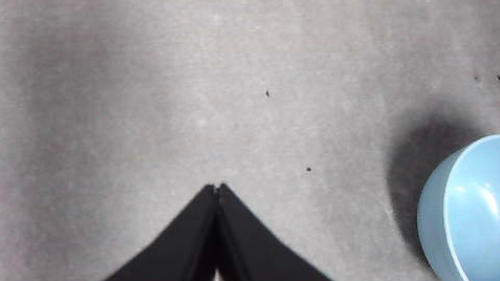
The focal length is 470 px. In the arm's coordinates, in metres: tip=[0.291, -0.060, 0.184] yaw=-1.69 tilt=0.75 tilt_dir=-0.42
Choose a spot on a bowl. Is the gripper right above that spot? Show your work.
Bowl: at (491, 217)
Spot straight below the gripper: (140, 244)
Offset right in the picture ≈ 0.260 m
Offset up in the picture ≈ 0.023 m
Picture right, in the arm's axes = (cos(yaw), sin(yaw)) = (cos(-1.69), sin(-1.69)) = (-0.119, -0.993)
Picture up, in the arm's axes = (-sin(yaw), cos(yaw)) = (0.993, -0.119)
Move = offset right × picture right + offset up × picture up = 0.260 × (-0.119, -0.993) + 0.023 × (0.993, -0.119) = (-0.008, -0.261) m
Target = tip + move = (0.291, -0.060) + (-0.008, -0.261) = (0.283, -0.321) m
Distance to move = √((-0.008)² + (-0.261)²) = 0.261 m
Lined up (within 0.02 m)? 0.261 ≥ 0.02, so no
